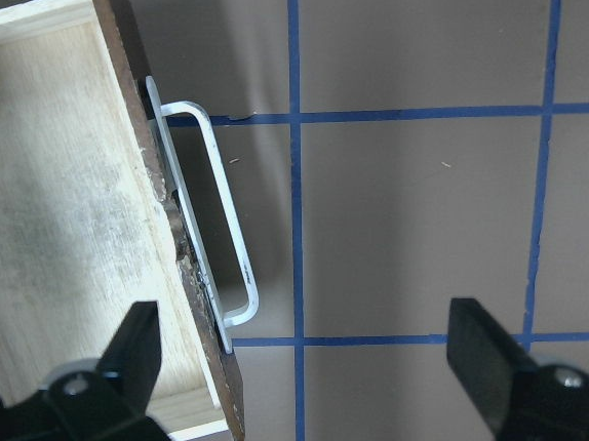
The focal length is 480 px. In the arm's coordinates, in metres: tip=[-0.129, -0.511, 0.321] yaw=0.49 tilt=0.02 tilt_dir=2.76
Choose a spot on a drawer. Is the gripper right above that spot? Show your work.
Drawer: at (46, 205)
Going straight down, the gripper lands at: (292, 172)
Error right in the picture ≈ -0.188 m
Error up in the picture ≈ -0.006 m
Picture right, in the arm's axes = (cos(yaw), sin(yaw)) = (cos(0.49), sin(0.49)) = (0.882, 0.471)
Picture up, in the arm's axes = (-sin(yaw), cos(yaw)) = (-0.471, 0.882)
Move = error right * picture right + error up * picture up = -0.188 * (0.882, 0.471) + (-0.006) * (-0.471, 0.882) = (-0.163, -0.094) m
Target = tip + move = (-0.129, -0.511) + (-0.163, -0.094) = (-0.292, -0.605) m
Length of the move = sqrt((-0.163)^2 + (-0.094)^2) = 0.188 m
Lined up (within 0.02 m)? 0.188 >= 0.02, so no
